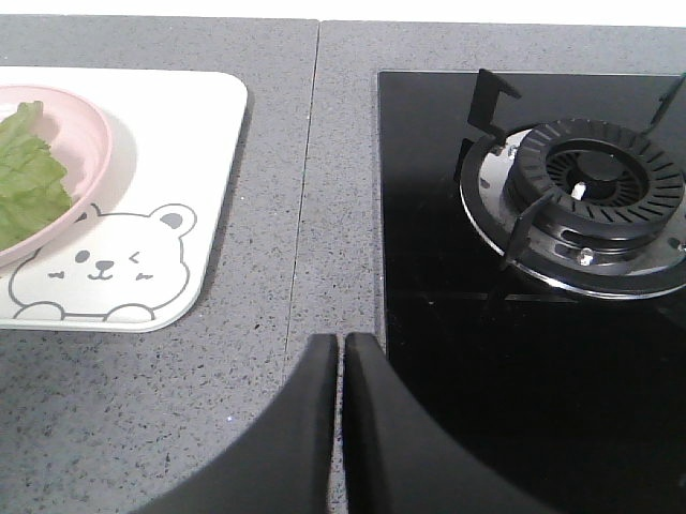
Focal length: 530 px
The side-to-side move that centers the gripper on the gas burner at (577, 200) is 15.3 cm right.
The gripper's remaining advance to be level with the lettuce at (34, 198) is 26.1 cm.
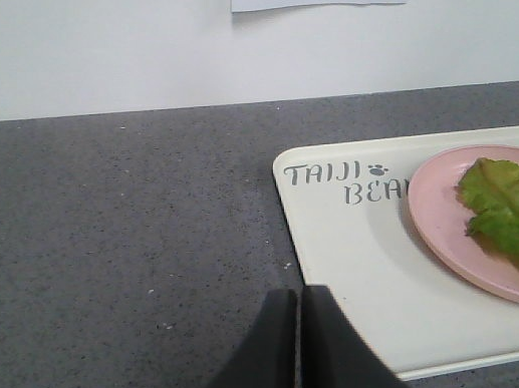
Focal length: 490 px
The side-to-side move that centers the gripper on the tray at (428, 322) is 10.1 cm right.
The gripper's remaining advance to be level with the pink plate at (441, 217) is 30.7 cm.
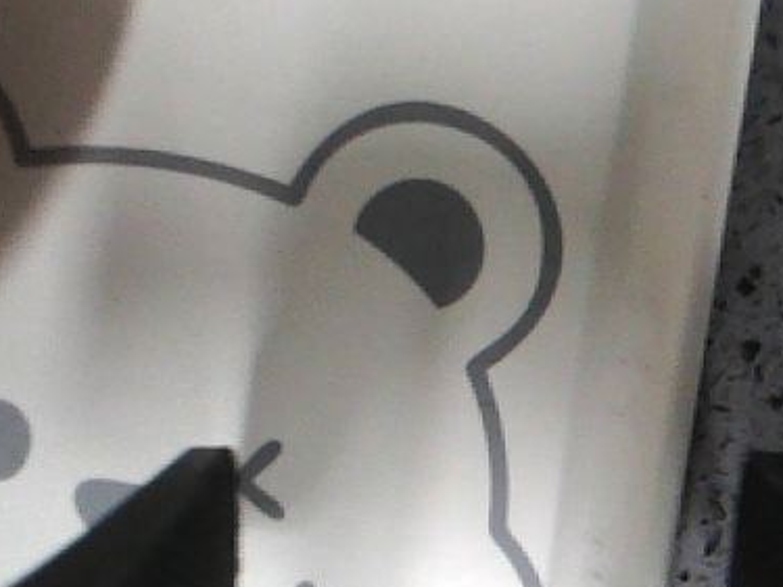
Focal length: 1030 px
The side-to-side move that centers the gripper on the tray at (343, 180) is 1.9 cm left.
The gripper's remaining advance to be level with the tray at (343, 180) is 2.7 cm.
